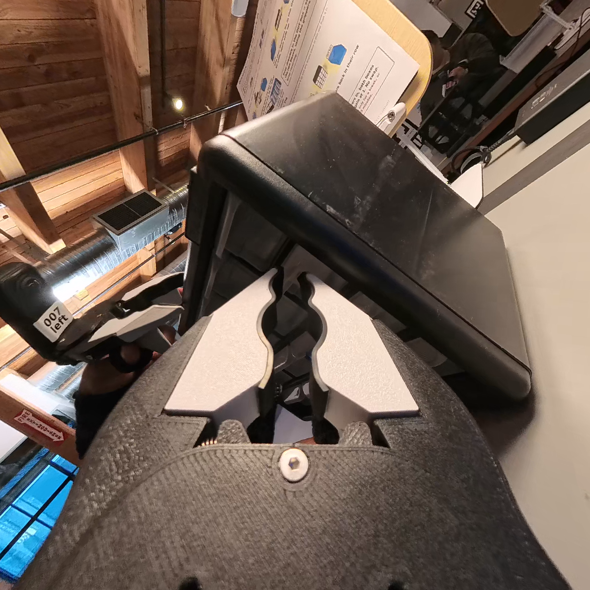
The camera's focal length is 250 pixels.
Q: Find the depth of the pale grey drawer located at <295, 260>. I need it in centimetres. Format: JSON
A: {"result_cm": 15.0}
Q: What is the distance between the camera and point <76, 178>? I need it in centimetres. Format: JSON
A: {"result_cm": 270.9}
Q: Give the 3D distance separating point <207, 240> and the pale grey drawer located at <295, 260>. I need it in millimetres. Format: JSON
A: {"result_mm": 62}
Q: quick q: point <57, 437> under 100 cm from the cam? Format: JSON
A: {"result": false}
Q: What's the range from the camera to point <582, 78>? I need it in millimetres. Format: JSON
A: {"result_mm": 252}
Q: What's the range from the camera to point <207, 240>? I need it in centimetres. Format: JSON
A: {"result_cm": 16.4}
